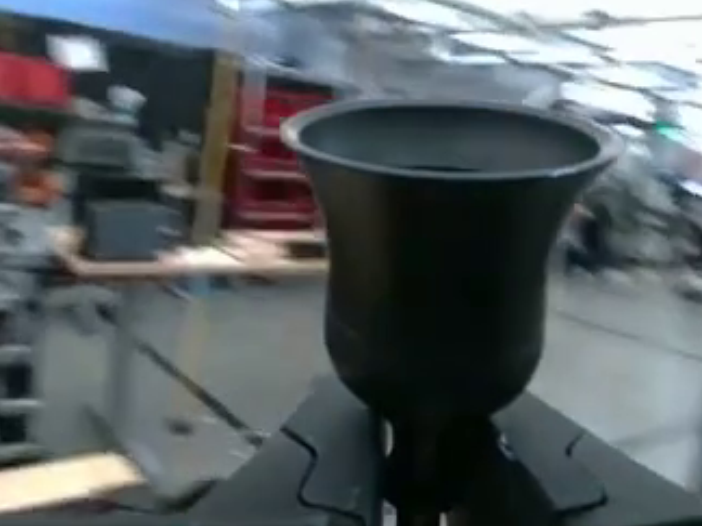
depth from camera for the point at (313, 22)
16.5 ft.
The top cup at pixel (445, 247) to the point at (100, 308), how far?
14.0 ft.
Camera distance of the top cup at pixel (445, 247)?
0.2 ft.
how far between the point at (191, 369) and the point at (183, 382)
0.5 ft.
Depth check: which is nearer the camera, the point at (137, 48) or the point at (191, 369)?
The point at (191, 369).
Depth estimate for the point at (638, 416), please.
11.7 ft.
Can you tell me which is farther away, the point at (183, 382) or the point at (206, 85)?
The point at (206, 85).
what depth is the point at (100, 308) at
13.3 ft.
